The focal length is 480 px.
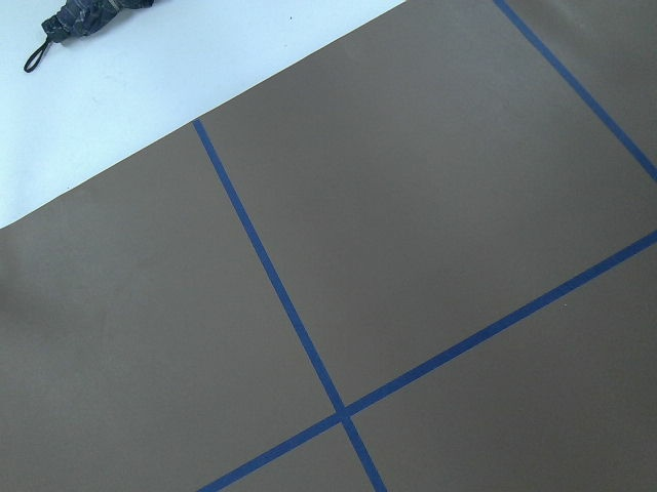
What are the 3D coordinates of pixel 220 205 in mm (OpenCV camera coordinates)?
(-129, -51, 566)

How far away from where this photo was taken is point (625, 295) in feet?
1.521

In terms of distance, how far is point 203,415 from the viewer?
49.6cm

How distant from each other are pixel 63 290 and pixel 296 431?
32.5 cm

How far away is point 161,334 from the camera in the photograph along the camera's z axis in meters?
0.530

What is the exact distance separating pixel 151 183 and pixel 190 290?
15.1cm

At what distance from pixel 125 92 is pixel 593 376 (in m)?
0.763

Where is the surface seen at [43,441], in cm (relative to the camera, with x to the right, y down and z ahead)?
(-31.0, 20.9, 51.5)

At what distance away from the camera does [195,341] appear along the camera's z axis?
0.521 meters

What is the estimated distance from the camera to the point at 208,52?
0.773 metres

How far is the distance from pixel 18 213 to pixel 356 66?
55.7 centimetres

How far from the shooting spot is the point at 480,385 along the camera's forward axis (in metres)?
0.461

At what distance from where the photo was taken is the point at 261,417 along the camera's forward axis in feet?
1.593

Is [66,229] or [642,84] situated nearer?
[642,84]

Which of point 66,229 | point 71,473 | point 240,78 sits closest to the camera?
point 71,473

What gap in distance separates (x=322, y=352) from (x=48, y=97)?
66.0cm

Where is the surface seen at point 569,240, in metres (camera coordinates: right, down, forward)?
(0.246, -0.009, 0.488)

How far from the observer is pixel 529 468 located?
0.433 m

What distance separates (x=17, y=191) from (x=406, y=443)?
692 mm

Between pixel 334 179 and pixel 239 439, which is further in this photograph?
pixel 334 179

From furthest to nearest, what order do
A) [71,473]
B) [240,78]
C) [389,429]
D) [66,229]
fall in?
[240,78] > [66,229] > [71,473] > [389,429]

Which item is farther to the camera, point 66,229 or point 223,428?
point 66,229

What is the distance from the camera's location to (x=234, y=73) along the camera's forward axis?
2.470 feet
